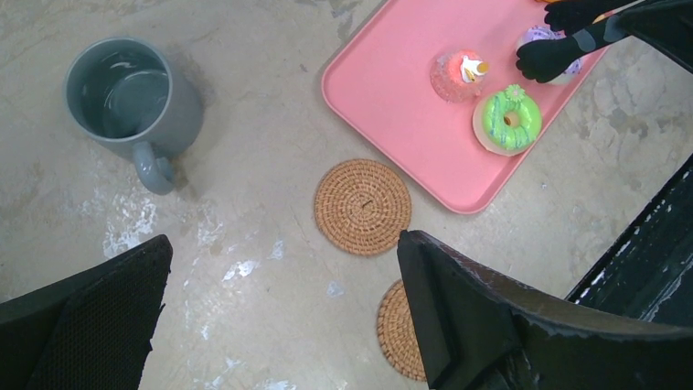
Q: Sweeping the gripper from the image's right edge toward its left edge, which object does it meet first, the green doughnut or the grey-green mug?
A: The green doughnut.
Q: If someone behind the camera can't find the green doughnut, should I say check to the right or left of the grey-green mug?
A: Right.
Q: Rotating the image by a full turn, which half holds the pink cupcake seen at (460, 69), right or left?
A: Right.
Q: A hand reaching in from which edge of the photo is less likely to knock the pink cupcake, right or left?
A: Left.
